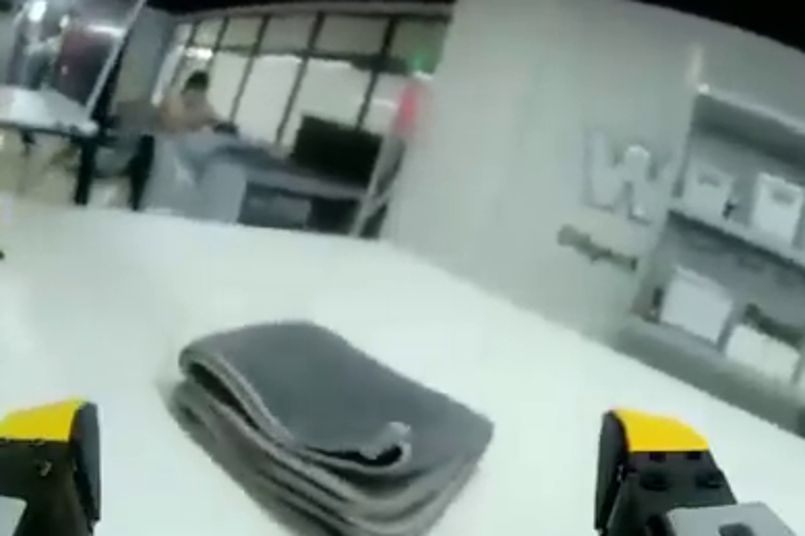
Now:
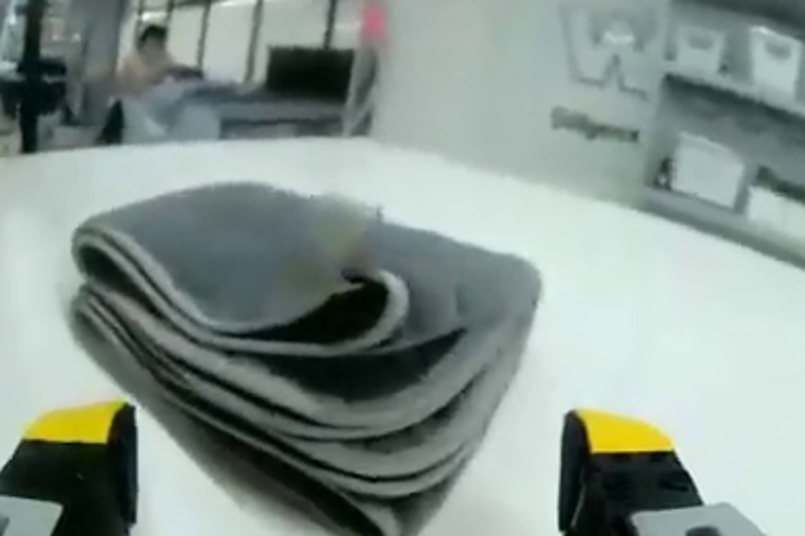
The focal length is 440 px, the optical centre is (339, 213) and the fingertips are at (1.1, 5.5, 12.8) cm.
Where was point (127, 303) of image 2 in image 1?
[228, 409]
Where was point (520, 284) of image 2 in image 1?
[481, 431]
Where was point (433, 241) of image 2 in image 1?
[431, 399]
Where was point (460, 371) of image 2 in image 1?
[430, 482]
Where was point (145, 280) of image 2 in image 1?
[245, 399]
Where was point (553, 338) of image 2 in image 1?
[498, 461]
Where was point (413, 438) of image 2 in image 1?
[397, 515]
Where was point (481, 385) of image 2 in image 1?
[441, 493]
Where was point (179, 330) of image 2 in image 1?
[268, 437]
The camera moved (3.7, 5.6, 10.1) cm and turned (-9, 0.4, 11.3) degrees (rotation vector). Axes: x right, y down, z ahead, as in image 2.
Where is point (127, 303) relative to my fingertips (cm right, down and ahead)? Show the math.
Same point in image 1: (228, 409)
Lens distortion: too large to triangulate
Depth ≈ 15.8 cm
Right of the camera ≈ -8.5 cm
Down from the camera ≈ 3.6 cm
Offset = (right, down, depth) − fingertips = (-8.5, 3.6, 15.8) − (1.1, 5.5, 12.8) = (-9.6, -1.9, 3.0) cm
If I closed now, would that point be between the fingertips? no
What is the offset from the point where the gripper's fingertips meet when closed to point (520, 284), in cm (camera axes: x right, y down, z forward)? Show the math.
Same point in image 1: (481, 431)
Lens distortion: too large to triangulate
Depth ≈ 17.9 cm
Right of the camera ≈ 7.9 cm
Down from the camera ≈ 3.1 cm
Offset = (right, down, depth) − fingertips = (7.9, 3.1, 17.9) − (1.1, 5.5, 12.8) = (6.8, -2.4, 5.1) cm
If I closed now, would that point be between the fingertips? no
